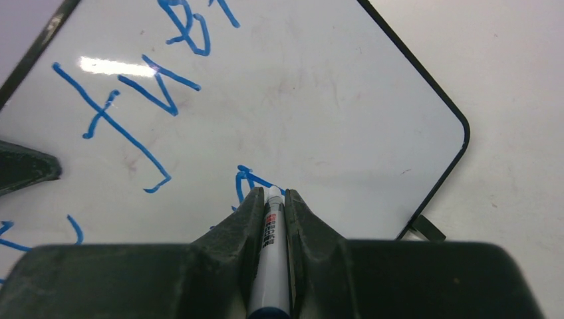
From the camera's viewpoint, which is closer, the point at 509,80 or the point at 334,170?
the point at 334,170

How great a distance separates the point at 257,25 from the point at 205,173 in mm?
102

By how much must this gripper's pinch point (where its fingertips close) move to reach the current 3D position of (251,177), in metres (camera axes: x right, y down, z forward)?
(-0.017, -0.006, 0.055)

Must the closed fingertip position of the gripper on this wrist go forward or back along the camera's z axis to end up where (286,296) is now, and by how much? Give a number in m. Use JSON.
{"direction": "back", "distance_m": 0.080}

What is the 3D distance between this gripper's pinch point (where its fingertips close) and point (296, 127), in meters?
0.070

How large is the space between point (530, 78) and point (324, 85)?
22.3 centimetres

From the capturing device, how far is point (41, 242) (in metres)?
0.178

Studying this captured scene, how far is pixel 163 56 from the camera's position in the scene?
173 mm

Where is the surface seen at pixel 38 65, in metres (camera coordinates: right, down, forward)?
(-0.133, -0.052, 0.157)

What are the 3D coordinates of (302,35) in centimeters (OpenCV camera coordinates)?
(1.5, -8.2, 19.1)

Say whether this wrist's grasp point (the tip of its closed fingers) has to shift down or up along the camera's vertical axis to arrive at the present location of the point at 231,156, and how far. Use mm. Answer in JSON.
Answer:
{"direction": "up", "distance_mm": 20}

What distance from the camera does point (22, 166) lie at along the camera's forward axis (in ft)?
0.520

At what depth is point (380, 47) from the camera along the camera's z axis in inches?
8.18

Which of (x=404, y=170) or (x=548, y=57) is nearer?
(x=404, y=170)

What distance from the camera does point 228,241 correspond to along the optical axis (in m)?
0.079

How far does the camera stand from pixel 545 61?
27.4cm

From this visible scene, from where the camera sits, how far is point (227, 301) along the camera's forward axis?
0.178 ft

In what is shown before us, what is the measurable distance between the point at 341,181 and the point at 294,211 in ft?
0.411

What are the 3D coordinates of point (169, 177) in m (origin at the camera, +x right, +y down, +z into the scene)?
(-0.073, 0.012, 0.189)

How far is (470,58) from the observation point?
1.004ft

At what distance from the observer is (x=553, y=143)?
250mm

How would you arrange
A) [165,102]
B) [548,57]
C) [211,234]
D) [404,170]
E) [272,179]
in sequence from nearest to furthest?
[211,234], [165,102], [272,179], [404,170], [548,57]

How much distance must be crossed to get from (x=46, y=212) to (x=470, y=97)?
37.1cm

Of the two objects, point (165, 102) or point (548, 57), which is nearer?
point (165, 102)

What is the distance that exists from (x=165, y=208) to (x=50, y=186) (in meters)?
0.067

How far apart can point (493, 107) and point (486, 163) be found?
59 millimetres

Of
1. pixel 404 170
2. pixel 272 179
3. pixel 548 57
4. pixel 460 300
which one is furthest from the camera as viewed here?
pixel 548 57
